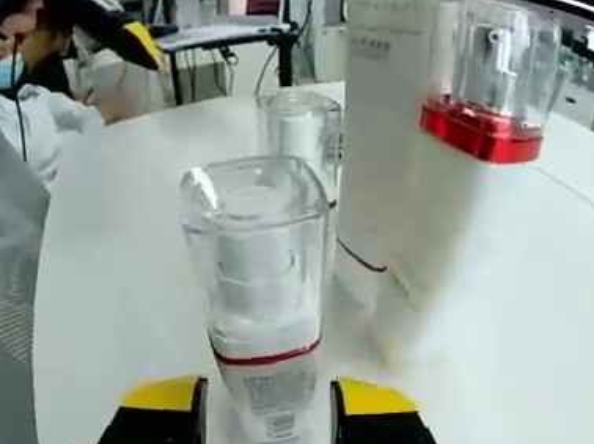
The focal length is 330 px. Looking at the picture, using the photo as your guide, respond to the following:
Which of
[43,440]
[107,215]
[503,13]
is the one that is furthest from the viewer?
[107,215]

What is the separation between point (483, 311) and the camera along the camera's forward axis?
187mm

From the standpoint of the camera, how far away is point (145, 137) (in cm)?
43.7

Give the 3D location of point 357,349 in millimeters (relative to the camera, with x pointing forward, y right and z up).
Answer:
(169, 34, -69)

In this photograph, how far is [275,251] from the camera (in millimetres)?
69

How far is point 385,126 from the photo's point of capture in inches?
5.27

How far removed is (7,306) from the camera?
0.581 feet

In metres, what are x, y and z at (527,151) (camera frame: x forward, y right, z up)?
(0.085, 0.073, 0.022)

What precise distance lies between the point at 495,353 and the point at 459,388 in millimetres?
36

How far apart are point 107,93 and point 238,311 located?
1.987 m

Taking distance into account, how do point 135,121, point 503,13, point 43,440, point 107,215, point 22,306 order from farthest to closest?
point 135,121, point 107,215, point 22,306, point 43,440, point 503,13

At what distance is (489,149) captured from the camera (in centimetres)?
8.3

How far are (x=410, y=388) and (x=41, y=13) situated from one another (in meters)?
0.388

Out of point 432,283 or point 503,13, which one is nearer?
point 503,13

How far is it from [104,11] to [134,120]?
358mm

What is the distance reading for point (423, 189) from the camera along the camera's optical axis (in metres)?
0.111

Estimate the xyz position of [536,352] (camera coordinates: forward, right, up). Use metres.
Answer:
(0.156, 0.152, -0.080)

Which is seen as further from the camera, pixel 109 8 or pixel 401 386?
pixel 109 8

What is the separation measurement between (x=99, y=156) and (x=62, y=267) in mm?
237

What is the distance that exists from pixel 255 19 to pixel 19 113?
0.636 metres

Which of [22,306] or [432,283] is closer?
[432,283]

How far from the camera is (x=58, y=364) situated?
144mm

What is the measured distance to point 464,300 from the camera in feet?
0.397
